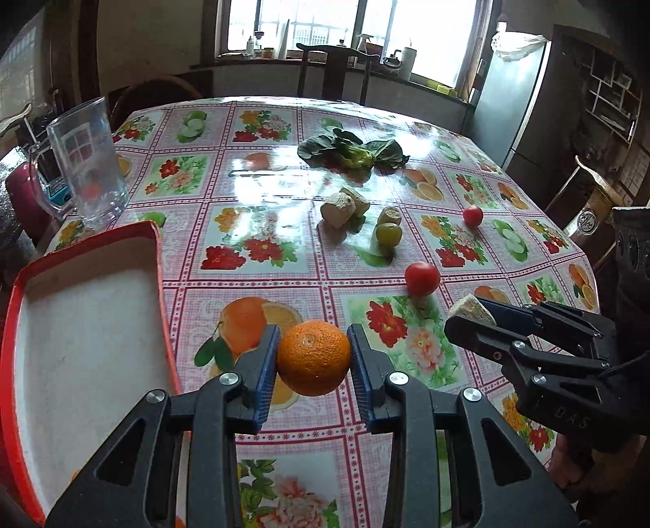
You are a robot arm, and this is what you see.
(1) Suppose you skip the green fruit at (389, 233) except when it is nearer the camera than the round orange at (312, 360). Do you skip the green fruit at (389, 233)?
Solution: yes
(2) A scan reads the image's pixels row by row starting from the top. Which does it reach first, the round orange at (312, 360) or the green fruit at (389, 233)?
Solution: the green fruit
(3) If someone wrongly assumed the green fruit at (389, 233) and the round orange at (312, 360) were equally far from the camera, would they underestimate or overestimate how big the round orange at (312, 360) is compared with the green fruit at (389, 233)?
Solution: overestimate
